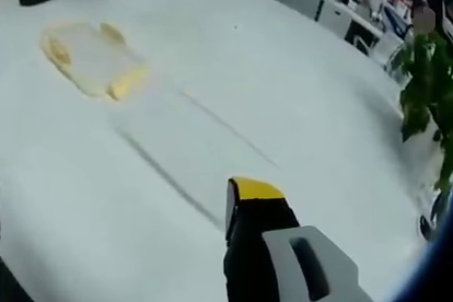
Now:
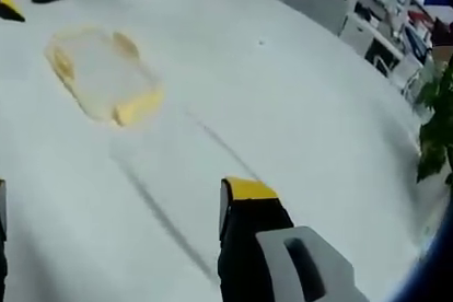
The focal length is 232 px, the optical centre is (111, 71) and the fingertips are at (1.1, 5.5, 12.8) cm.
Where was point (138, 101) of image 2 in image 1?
[129, 79]
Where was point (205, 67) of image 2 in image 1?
[186, 49]
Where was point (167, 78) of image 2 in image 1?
[154, 57]
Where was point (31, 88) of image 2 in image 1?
[30, 75]
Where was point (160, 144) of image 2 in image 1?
[153, 113]
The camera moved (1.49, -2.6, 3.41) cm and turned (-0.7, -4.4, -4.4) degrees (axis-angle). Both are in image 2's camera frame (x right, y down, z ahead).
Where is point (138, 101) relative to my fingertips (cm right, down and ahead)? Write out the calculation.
Same point in image 1: (129, 79)
Lens distortion: small
Corrected for the turn = (129, 79) rotated by (0.7, 4.4, 4.4) degrees = (146, 78)
Disparity in y = 78 - 101 = -23 px
Pixels from centre = 78 - 71 = 7 px
Depth = (focal length · move down - pixels from centre · move ahead) / disparity = (232 · (-2.6) - 7 · 3.41) / (-23) = (-603.2 - 23.87) / (-23) = -627.07 / (-23) = 27.3 cm
Right of the camera = (x - centre x) · depth / focal length = (138 - 111) · 27.3 / 232 = 3.2 cm
Down from the camera = (y - centre y) · depth / focal length = (101 - 71) · 27.3 / 232 = 3.5 cm
From the fingertips = (right, down, depth) - fingertips = (3.2, 3.5, 27.3) - (1.1, 5.5, 12.8) = (2.1, -2.0, 14.5) cm
Would the fingertips close on that exact spot? no
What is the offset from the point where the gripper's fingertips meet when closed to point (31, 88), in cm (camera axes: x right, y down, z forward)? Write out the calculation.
Same point in image 1: (30, 75)
Lens distortion: small
Corrected for the turn = (30, 75) rotated by (0.7, 4.4, 4.4) degrees = (50, 67)
Disparity in y = 67 - 88 = -21 px
Pixels from centre = 67 - 71 = -4 px
Depth = (focal length · move down - pixels from centre · move ahead) / disparity = (232 · (-2.6) - (-4) · 3.41) / (-21) = (-603.2 - (-13.64)) / (-21) = -589.56 / (-21) = 28.1 cm
Right of the camera ≈ -10.1 cm
Down from the camera ≈ 2.0 cm
From the fingertips = (right, down, depth) - fingertips = (-10.1, 2.0, 28.1) - (1.1, 5.5, 12.8) = (-11.2, -3.5, 15.3) cm
Would the fingertips close on that exact spot? no
